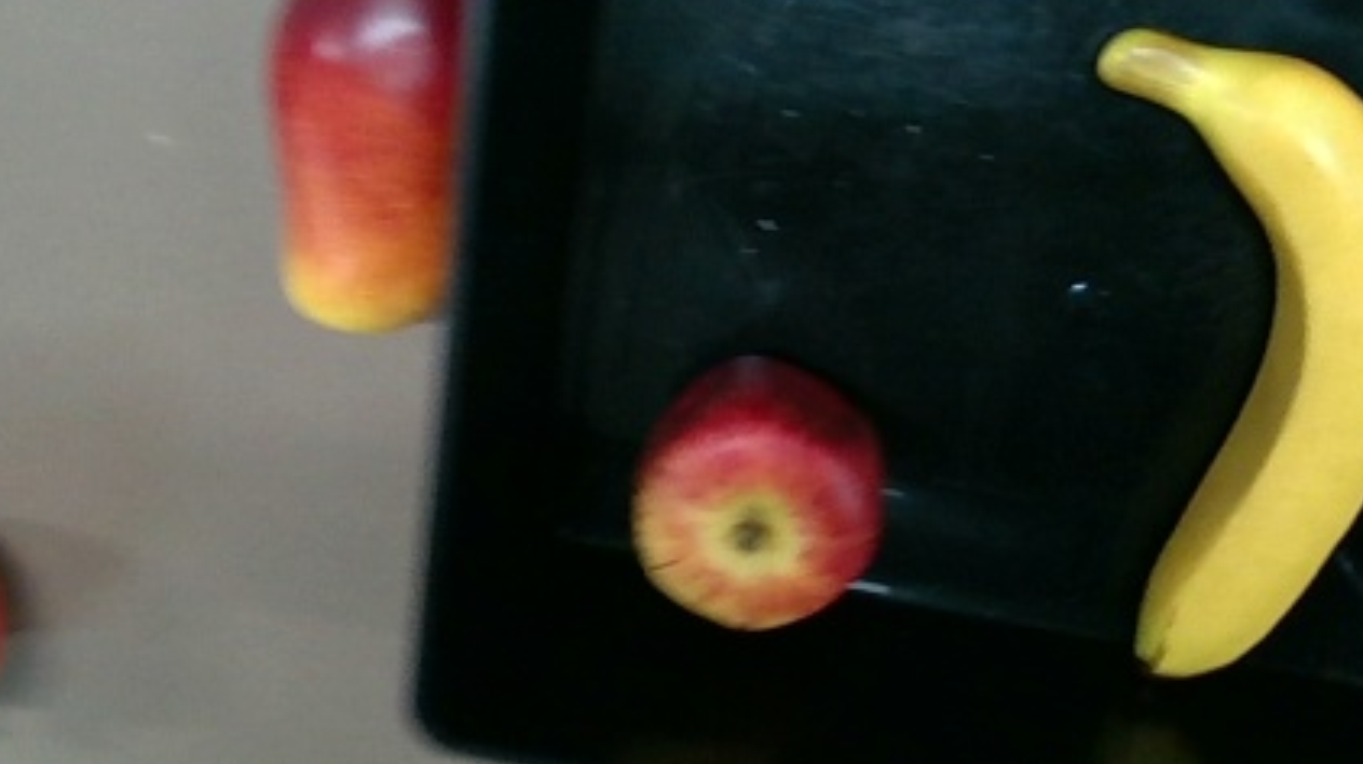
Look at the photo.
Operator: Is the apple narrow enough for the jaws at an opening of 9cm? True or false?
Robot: True
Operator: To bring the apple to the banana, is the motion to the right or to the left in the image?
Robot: Right
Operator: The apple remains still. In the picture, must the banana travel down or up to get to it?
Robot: Down
